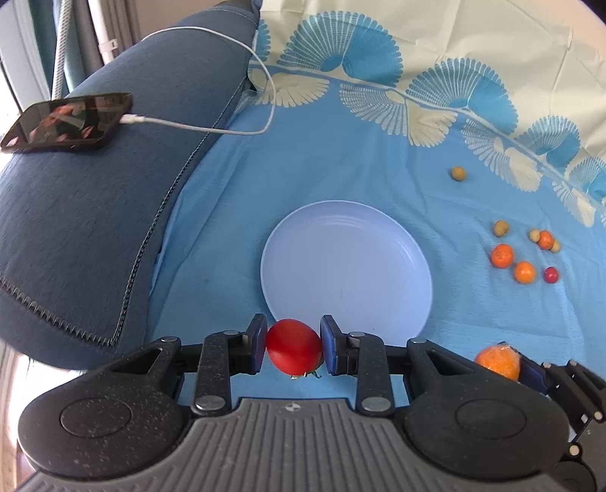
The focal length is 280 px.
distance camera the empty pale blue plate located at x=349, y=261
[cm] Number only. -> 32.5
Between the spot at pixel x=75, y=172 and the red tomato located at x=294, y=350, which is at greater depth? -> spot at pixel x=75, y=172
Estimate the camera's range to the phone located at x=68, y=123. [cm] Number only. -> 17.9
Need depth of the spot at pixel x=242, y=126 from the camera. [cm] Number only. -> 42.8
